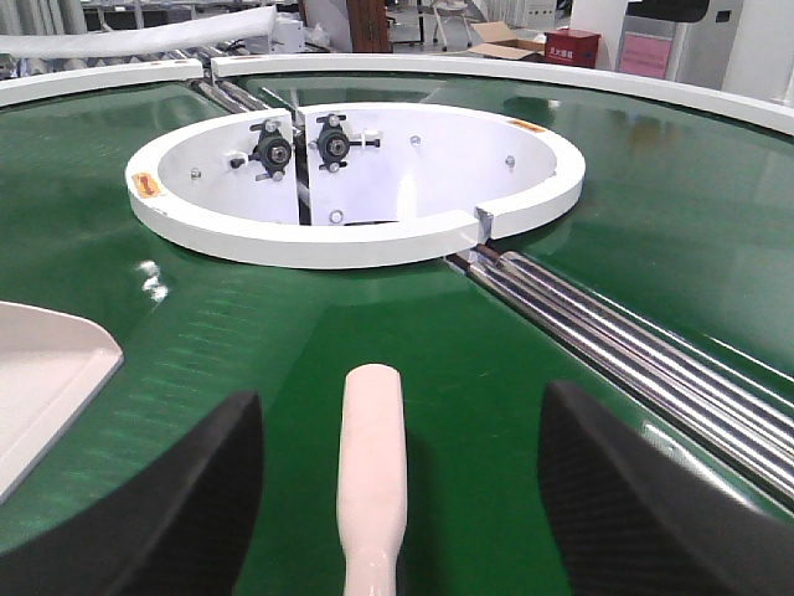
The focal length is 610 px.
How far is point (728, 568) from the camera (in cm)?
6.1
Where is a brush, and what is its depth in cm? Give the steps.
Position in the image: (374, 461)
Edge pixels: (338, 479), (406, 479)
Size in the image = 406 - 338 = 68 px
True size: about 3.7 cm
Distance = focal length * true size / size in the image = 610 * 3.7 / 68 = 33.2 cm
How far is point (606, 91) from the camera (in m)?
1.460
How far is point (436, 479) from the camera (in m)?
0.411
